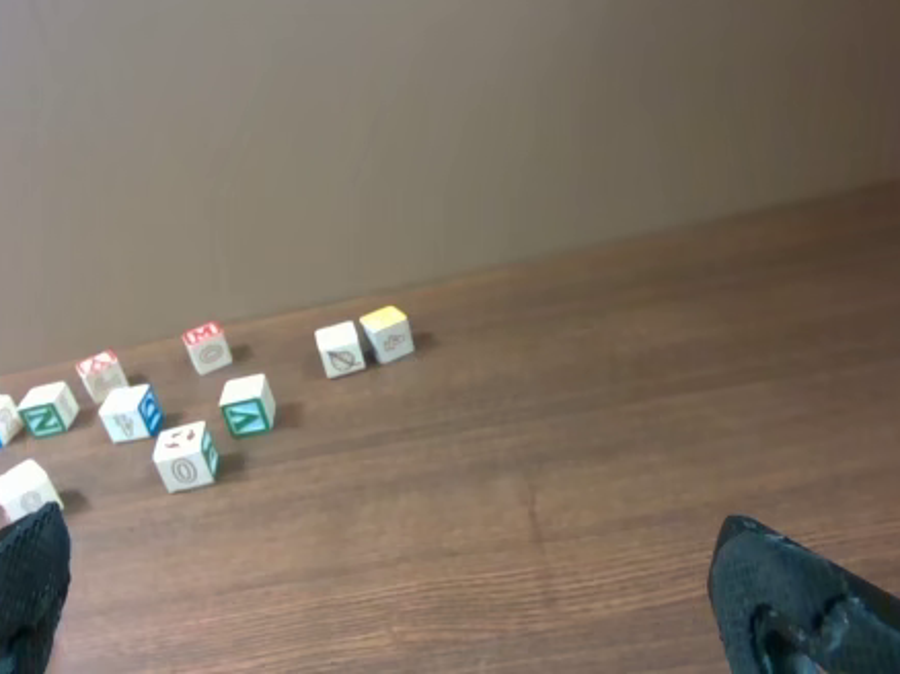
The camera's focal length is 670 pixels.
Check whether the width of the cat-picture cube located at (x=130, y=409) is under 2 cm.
no
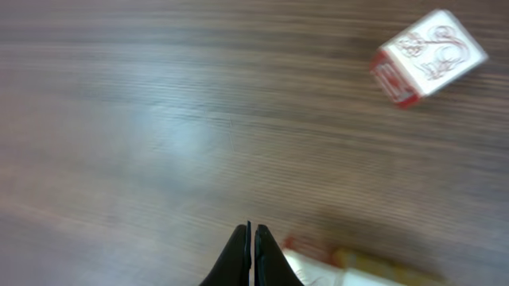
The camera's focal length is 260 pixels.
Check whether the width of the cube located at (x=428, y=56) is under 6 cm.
yes
